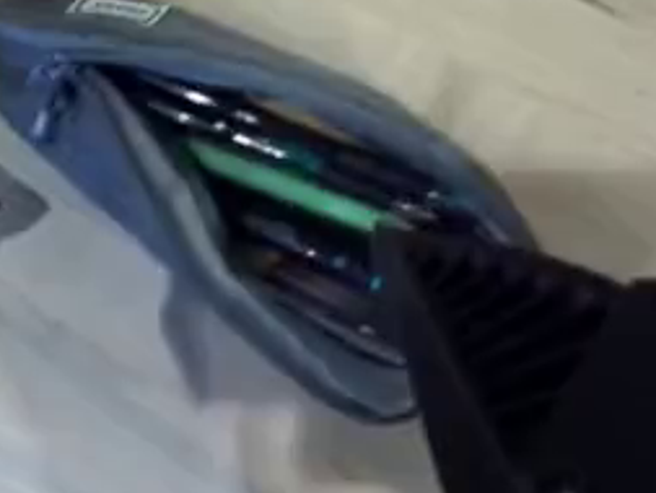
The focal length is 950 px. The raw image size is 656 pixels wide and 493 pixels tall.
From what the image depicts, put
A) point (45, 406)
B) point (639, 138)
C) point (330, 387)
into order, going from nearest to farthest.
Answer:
point (330, 387) < point (639, 138) < point (45, 406)

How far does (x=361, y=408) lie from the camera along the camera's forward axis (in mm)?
329

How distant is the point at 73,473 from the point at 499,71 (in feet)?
0.814

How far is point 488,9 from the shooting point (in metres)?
0.390

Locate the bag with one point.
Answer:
(138, 138)

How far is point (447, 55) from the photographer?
1.287 feet

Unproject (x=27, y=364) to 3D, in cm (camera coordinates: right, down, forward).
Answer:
(-13.4, 5.4, 41.5)

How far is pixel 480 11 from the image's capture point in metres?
0.390

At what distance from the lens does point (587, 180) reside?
390 mm

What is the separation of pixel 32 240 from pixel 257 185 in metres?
0.124

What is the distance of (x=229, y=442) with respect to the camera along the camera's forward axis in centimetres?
40.8

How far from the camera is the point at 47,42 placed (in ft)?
1.045

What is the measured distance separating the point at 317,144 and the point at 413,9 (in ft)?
0.275

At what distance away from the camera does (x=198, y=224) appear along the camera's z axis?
0.333m

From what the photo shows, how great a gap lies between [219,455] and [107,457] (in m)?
0.050

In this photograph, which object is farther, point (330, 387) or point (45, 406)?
point (45, 406)

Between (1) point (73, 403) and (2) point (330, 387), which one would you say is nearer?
(2) point (330, 387)

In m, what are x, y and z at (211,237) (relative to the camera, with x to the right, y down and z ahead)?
(-0.041, -0.003, 0.334)
